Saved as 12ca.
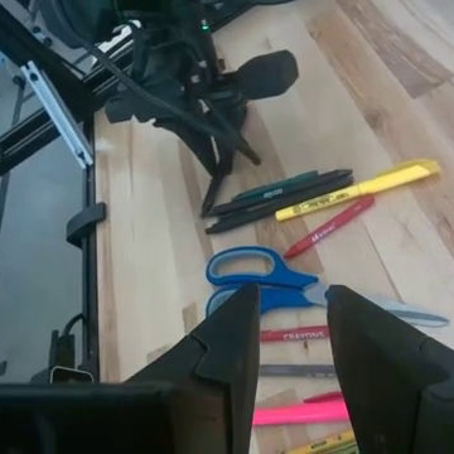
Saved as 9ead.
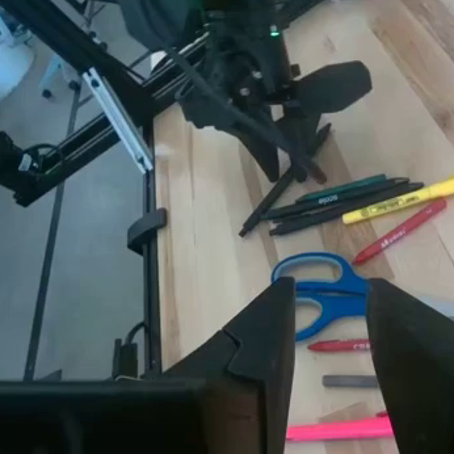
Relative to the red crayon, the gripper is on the left.
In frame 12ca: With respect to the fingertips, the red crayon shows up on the right side of the frame.
